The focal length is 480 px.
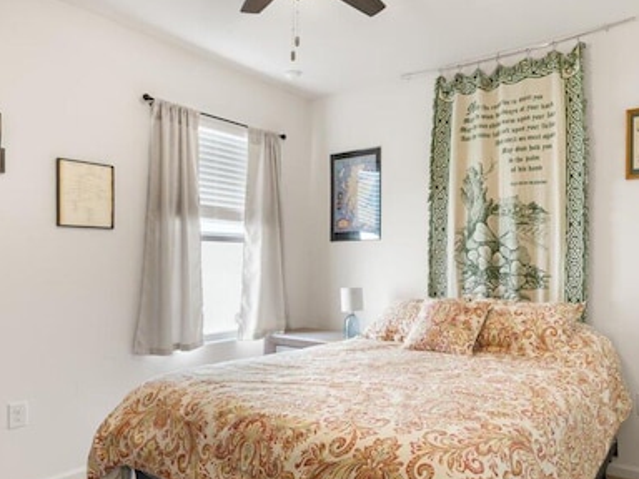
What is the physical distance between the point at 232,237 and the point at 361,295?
1.06m

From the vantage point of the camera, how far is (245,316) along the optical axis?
12.2 feet

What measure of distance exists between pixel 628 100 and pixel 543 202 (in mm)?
733

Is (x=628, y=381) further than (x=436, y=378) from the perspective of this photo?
Yes

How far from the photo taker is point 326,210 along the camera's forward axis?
411 centimetres

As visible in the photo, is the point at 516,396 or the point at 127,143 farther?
the point at 127,143

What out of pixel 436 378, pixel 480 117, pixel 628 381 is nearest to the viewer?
pixel 436 378

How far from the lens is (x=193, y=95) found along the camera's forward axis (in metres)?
3.52

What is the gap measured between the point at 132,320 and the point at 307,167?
1.89 metres

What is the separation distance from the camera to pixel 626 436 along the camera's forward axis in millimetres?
2462

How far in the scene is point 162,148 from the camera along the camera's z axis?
326 cm

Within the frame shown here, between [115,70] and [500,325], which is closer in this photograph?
[500,325]

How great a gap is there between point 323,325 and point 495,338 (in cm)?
184

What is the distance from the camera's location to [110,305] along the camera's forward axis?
307 centimetres

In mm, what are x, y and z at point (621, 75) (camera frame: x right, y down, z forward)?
(1758, -955, 2618)

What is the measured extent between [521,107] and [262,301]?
7.51ft

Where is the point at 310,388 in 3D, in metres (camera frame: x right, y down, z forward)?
(-0.03, 0.57, 1.82)

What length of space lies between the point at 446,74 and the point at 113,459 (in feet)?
9.79

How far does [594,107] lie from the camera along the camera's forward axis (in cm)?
272

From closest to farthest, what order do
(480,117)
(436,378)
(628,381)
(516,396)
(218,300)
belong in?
1. (516,396)
2. (436,378)
3. (628,381)
4. (480,117)
5. (218,300)

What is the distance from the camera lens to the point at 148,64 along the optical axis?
330 cm

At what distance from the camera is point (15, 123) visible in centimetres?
279

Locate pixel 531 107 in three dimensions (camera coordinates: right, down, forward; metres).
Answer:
(1.34, -0.83, 2.91)
